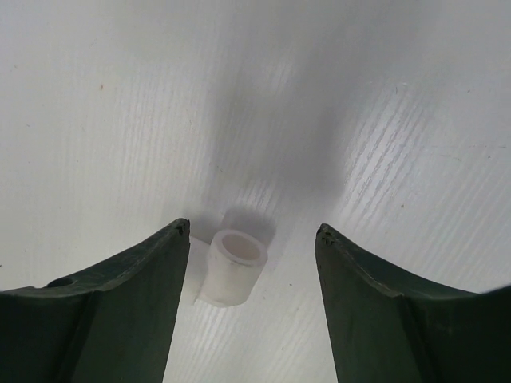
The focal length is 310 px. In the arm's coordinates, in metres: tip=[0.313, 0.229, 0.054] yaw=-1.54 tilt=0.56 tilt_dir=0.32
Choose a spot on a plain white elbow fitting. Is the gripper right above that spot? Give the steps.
Plain white elbow fitting: at (232, 267)
Spot straight below the gripper: (263, 200)
Gap right in the image ≈ -0.011 m
Gap up in the image ≈ -0.029 m
Image right, in the arm's axes = (cos(yaw), sin(yaw)) = (cos(-1.54), sin(-1.54)) = (0.031, -1.000)
Image up, in the arm's axes = (-sin(yaw), cos(yaw)) = (1.000, 0.031)
Move = gap right * image right + gap up * image up = -0.011 * (0.031, -1.000) + (-0.029) * (1.000, 0.031) = (-0.029, 0.010) m
Goal = tip + move = (0.313, 0.229) + (-0.029, 0.010) = (0.284, 0.239) m
Length of the move = sqrt((-0.029)^2 + 0.010^2) = 0.031 m
Lined up (within 0.02 m)? 0.031 >= 0.02, so no
